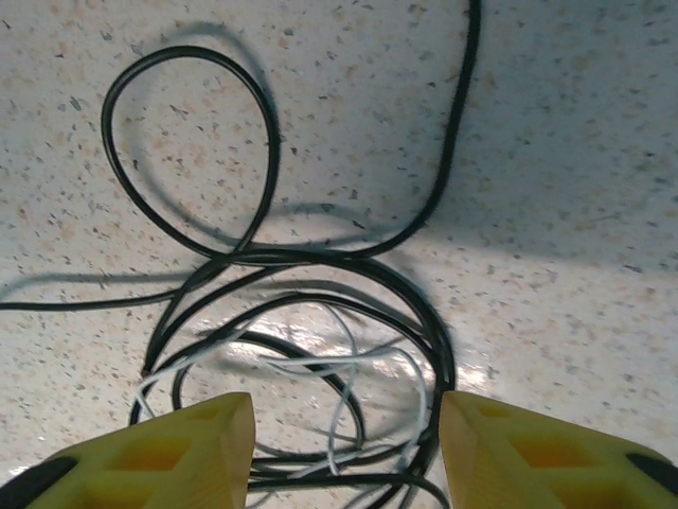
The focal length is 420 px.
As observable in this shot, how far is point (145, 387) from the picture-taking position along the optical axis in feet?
0.56

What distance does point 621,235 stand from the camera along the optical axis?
0.12 m

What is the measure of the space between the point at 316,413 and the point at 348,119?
10.9cm

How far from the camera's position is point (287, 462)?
171 mm

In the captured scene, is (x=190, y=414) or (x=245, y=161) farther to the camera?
(x=245, y=161)

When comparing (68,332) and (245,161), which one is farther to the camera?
(68,332)

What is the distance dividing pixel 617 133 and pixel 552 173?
20 mm

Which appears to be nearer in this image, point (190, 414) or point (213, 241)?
point (190, 414)

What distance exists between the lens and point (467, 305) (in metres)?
0.14

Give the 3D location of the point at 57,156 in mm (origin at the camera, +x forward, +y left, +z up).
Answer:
(153, 105, 38)

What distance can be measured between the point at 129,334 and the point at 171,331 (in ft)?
0.08

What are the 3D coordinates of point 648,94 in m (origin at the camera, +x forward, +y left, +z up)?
(0.113, -0.085, 0.045)

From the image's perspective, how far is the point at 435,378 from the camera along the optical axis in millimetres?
145

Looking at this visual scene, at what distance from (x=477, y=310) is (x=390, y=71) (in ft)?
0.27

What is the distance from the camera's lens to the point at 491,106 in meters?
0.12

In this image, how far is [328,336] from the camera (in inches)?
5.98

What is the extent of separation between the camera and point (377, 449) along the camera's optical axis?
16.0 centimetres

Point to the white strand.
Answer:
(319, 363)
